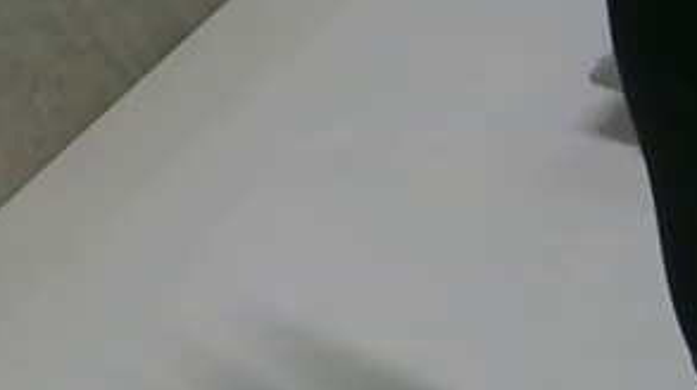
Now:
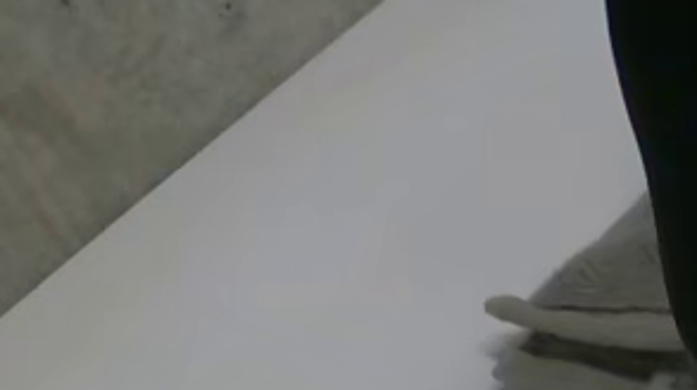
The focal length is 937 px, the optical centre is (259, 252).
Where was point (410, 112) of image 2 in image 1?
out of view
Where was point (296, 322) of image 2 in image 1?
[392, 112]
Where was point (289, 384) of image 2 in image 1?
[393, 168]
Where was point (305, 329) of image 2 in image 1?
[404, 117]
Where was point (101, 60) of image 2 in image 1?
out of view
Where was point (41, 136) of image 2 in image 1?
out of view
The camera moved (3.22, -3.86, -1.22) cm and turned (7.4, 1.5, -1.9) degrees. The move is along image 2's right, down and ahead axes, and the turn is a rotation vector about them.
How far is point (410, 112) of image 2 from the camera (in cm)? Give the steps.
Match in image 1: out of view, so can't triangulate
Estimated depth ≈ 57.1 cm
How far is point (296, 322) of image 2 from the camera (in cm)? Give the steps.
Match in image 1: (392, 112)
Lens distortion: small
Without the rotation = (392, 112) rotated by (-7.4, -1.5, 1.9) degrees = (368, 238)
Parallax in y = 238 - 322 = -84 px
Pixels from centre = 238 - 252 = -14 px
Depth = (focal length * move down - pixels from centre * move ahead) / parallax = (937 * (-3.86) - (-14) * (-1.22)) / (-84) = (-3616.82 - 17.08) / (-84) = -3633.9 / (-84) = 43.3 cm
